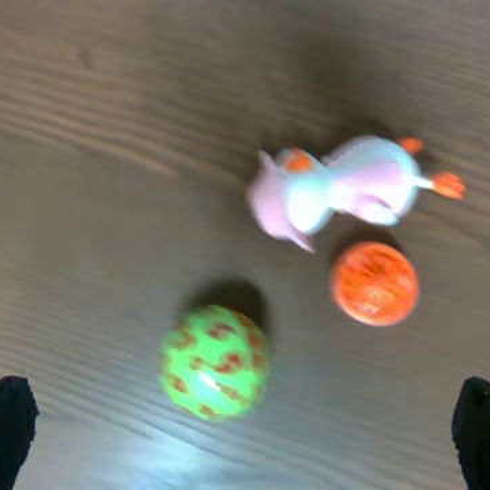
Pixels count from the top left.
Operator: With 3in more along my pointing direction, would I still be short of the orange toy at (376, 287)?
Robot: yes
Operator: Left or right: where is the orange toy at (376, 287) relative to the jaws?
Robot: right
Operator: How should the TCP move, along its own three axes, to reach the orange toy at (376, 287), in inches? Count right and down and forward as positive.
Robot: 3.5, 3.0, 6.7
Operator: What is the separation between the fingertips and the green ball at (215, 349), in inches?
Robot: 5.8
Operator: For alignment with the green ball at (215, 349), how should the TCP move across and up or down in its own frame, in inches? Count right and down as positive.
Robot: -0.4, 3.3
